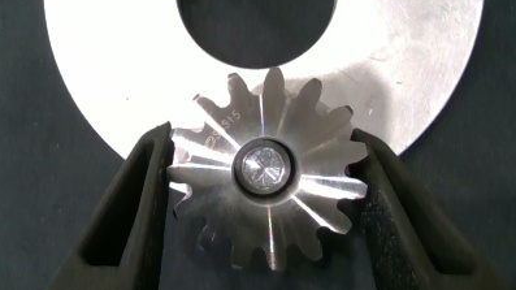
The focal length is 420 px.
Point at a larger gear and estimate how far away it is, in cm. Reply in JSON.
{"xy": [267, 158], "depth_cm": 10.0}
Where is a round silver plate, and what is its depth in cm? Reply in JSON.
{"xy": [387, 57], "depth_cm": 12.8}
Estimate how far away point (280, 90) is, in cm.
10.3
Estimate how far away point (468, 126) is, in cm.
13.8
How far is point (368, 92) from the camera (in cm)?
12.9
